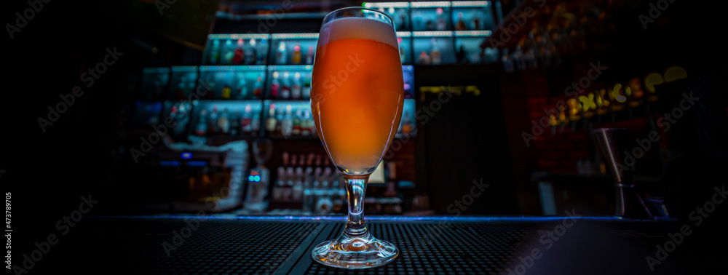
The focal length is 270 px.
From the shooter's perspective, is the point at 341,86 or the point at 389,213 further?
the point at 389,213

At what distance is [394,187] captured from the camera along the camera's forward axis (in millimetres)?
2891

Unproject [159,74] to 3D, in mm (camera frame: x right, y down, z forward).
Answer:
(-2608, -801, 3480)

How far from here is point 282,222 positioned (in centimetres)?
62

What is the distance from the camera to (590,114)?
2926mm

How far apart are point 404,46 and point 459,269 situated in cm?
343

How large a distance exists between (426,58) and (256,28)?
220cm

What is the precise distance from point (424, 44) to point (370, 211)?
229 cm

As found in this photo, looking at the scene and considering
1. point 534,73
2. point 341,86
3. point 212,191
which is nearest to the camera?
point 341,86

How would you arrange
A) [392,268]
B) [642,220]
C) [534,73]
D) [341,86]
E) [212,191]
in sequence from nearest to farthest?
[392,268]
[341,86]
[642,220]
[212,191]
[534,73]

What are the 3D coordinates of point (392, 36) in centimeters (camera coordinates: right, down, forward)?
(5, -18, 50)

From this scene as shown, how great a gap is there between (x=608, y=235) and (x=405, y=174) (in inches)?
104

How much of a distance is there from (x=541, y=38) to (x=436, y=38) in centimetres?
120

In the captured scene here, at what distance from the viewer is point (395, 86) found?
0.46 m

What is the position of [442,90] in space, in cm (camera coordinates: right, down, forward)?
(93, -55, 321)

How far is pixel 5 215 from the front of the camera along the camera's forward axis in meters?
0.39

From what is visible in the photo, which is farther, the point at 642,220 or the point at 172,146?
the point at 172,146

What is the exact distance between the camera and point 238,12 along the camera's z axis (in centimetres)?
378

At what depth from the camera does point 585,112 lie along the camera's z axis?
2.98 metres

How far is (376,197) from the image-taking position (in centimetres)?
283

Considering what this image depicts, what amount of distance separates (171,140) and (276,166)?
3.61 feet

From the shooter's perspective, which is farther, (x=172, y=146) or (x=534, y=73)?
(x=534, y=73)

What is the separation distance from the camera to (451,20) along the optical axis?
3469mm
